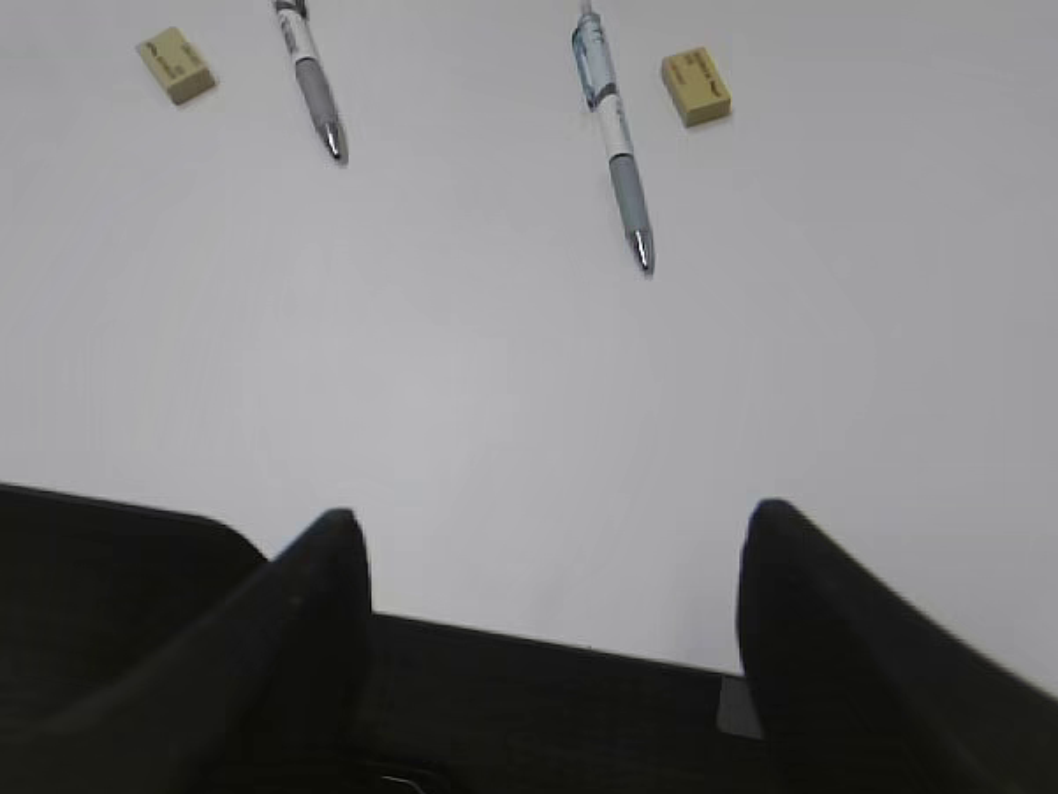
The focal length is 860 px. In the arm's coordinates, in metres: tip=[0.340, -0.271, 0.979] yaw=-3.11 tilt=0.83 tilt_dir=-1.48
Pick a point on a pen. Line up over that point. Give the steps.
Pen: pixel (588, 39)
Spot straight below the gripper: (599, 730)
Offset right in the picture ≈ 0.010 m
Offset up in the picture ≈ 0.279 m
Picture right, in the arm's axes = (cos(yaw), sin(yaw)) = (cos(-3.11), sin(-3.11)) = (-1.000, -0.032)
Picture up, in the arm's axes = (-sin(yaw), cos(yaw)) = (0.032, -1.000)
Move = offset right × picture right + offset up × picture up = 0.010 × (-1.000, -0.032) + 0.279 × (0.032, -1.000) = (-0.001, -0.279) m
New position = tip + move = (0.340, -0.271) + (-0.001, -0.279) = (0.339, -0.550) m
Length of the move = √((-0.001)² + (-0.279)²) = 0.279 m
Lined up before the move (within 0.02 m)? 0.279 ≥ 0.02, so no
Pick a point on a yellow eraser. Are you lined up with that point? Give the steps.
Yellow eraser: pixel (690, 74)
Spot straight below the gripper: (599, 730)
Offset right in the picture ≈ 0.055 m
Offset up in the picture ≈ 0.253 m
Picture right, in the arm's axes = (cos(yaw), sin(yaw)) = (cos(-3.11), sin(-3.11)) = (-1.000, -0.032)
Picture up, in the arm's axes = (-sin(yaw), cos(yaw)) = (0.032, -1.000)
Move = offset right × picture right + offset up × picture up = 0.055 × (-1.000, -0.032) + 0.253 × (0.032, -1.000) = (-0.047, -0.255) m
New position = tip + move = (0.340, -0.271) + (-0.047, -0.255) = (0.293, -0.526) m
Length of the move = √((-0.047)² + (-0.255)²) = 0.259 m
Lined up (within 0.02 m)? 0.259 ≥ 0.02, so no
